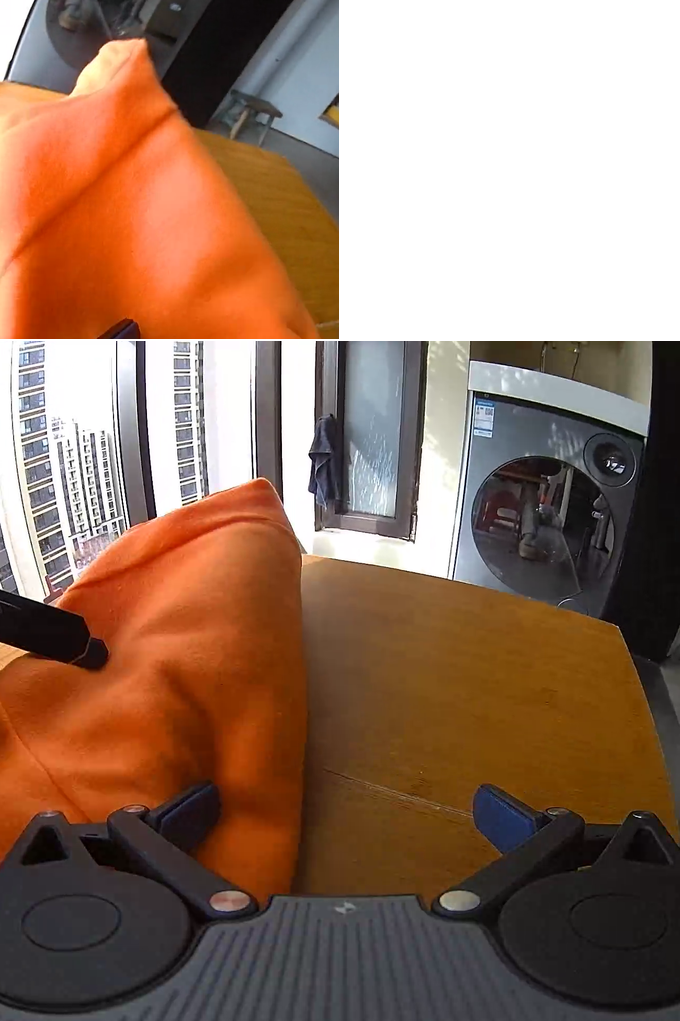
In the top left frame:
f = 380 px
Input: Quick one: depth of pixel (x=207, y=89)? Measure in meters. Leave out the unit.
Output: 1.683
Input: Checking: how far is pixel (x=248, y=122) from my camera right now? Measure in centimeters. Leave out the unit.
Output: 197.1
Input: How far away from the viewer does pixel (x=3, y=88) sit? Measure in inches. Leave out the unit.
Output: 12.9
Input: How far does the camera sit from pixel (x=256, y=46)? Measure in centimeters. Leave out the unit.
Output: 160.4
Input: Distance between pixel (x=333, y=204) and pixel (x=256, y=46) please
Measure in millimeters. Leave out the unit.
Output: 1017
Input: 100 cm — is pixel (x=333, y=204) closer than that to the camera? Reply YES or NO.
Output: NO.
